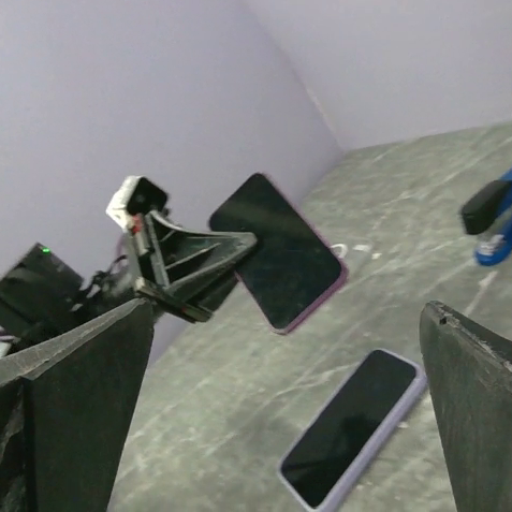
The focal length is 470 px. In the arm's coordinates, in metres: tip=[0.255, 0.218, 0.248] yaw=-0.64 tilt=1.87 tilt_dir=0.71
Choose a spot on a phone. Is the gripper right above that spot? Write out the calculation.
Phone: pixel (332, 452)
Going straight down, the gripper lands: below the picture
Error right in the picture: about -0.123 m
Error up in the picture: about 0.145 m
Picture right, in the arm's axes = (cos(yaw), sin(yaw)) = (cos(-0.64), sin(-0.64)) = (0.802, -0.597)
Picture up, in the arm's axes = (-sin(yaw), cos(yaw)) = (0.597, 0.802)
Move = error right * picture right + error up * picture up = -0.123 * (0.802, -0.597) + 0.145 * (0.597, 0.802) = (-0.012, 0.190) m
Target = tip + move = (0.255, 0.218) + (-0.012, 0.190) = (0.243, 0.408) m
Distance to move = sqrt((-0.012)^2 + 0.190^2) = 0.190 m
Lined up (within 0.02 m)? 0.190 >= 0.02, so no
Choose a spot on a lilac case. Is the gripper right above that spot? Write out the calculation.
Lilac case: pixel (408, 399)
Going straight down, the gripper lands: below the picture
Error right in the picture: about -0.046 m
Error up in the picture: about 0.164 m
Picture right, in the arm's axes = (cos(yaw), sin(yaw)) = (cos(-0.64), sin(-0.64)) = (0.802, -0.597)
Picture up, in the arm's axes = (-sin(yaw), cos(yaw)) = (0.597, 0.802)
Move = error right * picture right + error up * picture up = -0.046 * (0.802, -0.597) + 0.164 * (0.597, 0.802) = (0.061, 0.159) m
Target = tip + move = (0.255, 0.218) + (0.061, 0.159) = (0.316, 0.377) m
Distance to move = sqrt(0.061^2 + 0.159^2) = 0.170 m
Lined up (within 0.02 m)? 0.170 >= 0.02, so no
